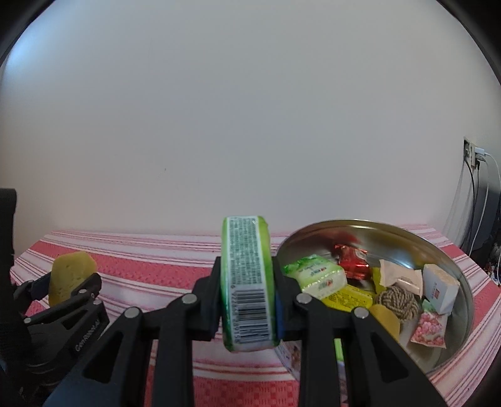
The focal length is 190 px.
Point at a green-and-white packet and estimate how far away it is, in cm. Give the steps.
Pixel: (247, 288)
Edge pixels: (220, 285), (274, 280)
Size in the image = √((274 − 220)² + (285 − 280)²) = 54 px
Actual size ≈ 2.7 cm
Depth = focal length × actual size / size in the image = 190 × 2.7 / 54 = 9.5 cm
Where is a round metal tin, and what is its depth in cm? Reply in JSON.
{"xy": [370, 228], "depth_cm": 26.2}
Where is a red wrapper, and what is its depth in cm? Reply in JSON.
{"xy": [352, 261], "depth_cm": 24.6}
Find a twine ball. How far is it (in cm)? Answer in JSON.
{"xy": [398, 303], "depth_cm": 14.7}
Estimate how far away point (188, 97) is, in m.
0.29
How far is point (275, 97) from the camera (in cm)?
29.1
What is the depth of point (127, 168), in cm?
34.0
